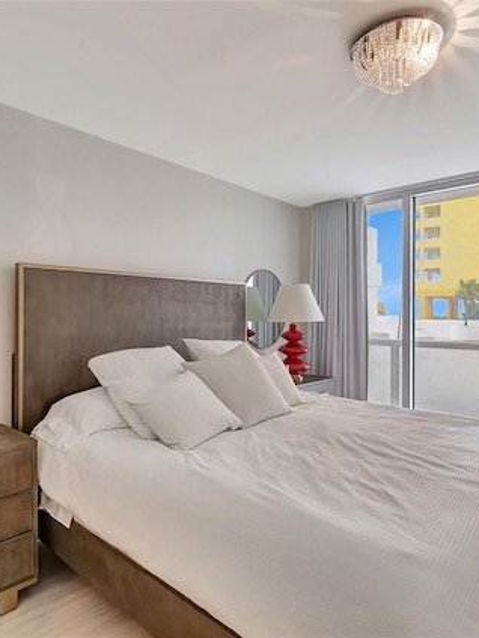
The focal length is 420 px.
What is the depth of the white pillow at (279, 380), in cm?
267.4
